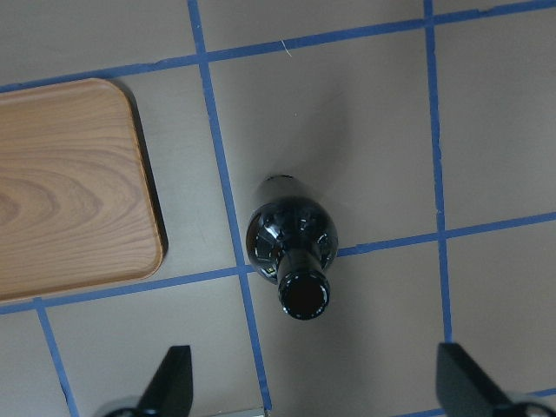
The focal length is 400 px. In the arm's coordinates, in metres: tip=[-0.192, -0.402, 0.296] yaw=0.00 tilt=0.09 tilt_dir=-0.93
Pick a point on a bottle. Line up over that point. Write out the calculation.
Bottle: pixel (292, 236)
Going straight down, the gripper lands at: (297, 294)
Error right in the picture: about 0.003 m
Error up in the picture: about 0.013 m
Picture right, in the arm's axes = (cos(yaw), sin(yaw)) = (cos(0.00), sin(0.00)) = (1.000, 0.000)
Picture up, in the arm's axes = (-sin(yaw), cos(yaw)) = (0.000, 1.000)
Move = error right * picture right + error up * picture up = 0.003 * (1.000, 0.000) + 0.013 * (0.000, 1.000) = (0.003, 0.013) m
Goal = tip + move = (-0.192, -0.402) + (0.003, 0.013) = (-0.189, -0.389) m
Distance to move = sqrt(0.003^2 + 0.013^2) = 0.013 m
Lined up already (within 0.02 m)? 0.013 < 0.02, so yes
